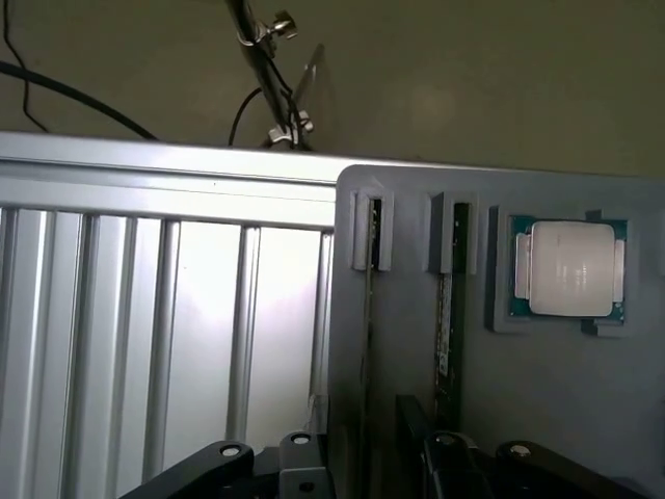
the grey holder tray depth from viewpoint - 7.6 inches
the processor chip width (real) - 2.0 inches
